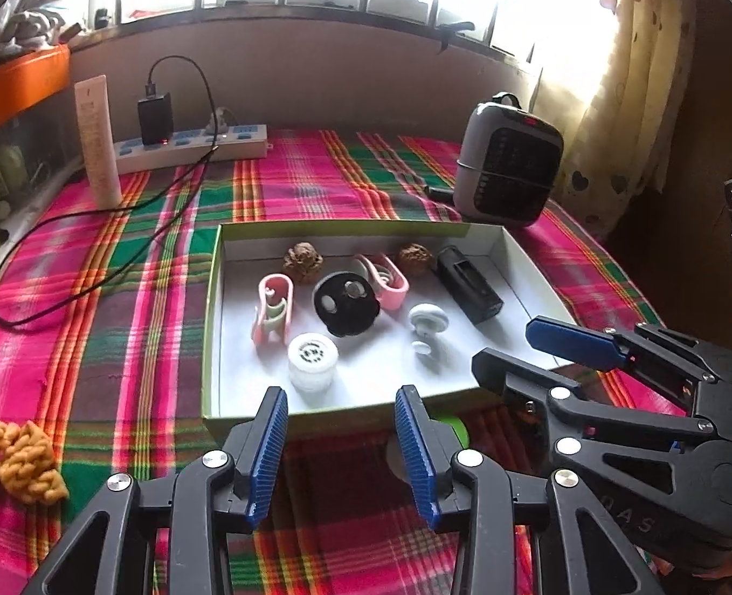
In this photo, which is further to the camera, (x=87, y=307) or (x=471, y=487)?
(x=87, y=307)

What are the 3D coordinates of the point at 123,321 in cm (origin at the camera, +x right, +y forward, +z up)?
(-16.4, 18.2, -1.5)

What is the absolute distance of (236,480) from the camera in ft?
0.22

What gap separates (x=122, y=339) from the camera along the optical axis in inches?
6.80

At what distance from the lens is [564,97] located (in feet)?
1.81

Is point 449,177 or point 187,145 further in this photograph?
point 449,177

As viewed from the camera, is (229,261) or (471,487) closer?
(471,487)

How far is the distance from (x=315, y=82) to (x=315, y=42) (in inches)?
2.95

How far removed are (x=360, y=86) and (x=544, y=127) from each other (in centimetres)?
35.6

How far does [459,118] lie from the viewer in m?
0.60

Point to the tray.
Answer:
(213, 321)

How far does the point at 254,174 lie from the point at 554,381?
353 mm

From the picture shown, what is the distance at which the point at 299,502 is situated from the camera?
134mm

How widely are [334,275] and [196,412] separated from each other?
11.6 cm

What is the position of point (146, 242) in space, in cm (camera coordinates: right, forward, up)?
(-18.7, 23.8, 4.9)

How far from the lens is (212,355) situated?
0.16m

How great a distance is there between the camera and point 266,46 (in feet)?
1.33

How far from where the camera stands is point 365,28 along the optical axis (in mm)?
433
